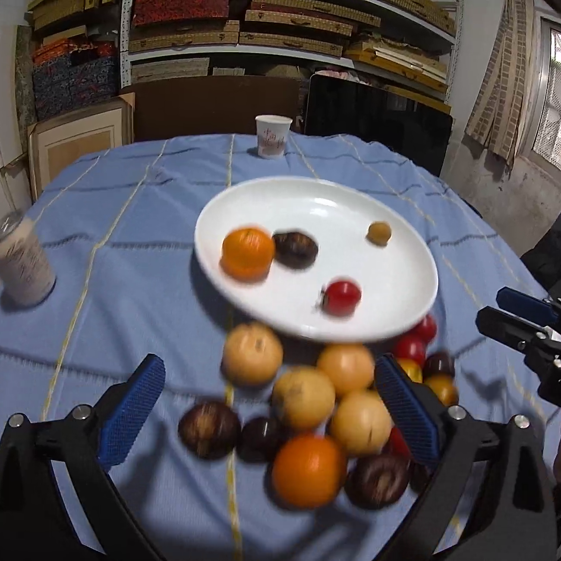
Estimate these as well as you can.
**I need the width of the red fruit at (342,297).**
Somewhere near 3.0 cm.

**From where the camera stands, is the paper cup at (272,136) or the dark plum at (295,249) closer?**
I'd say the dark plum.

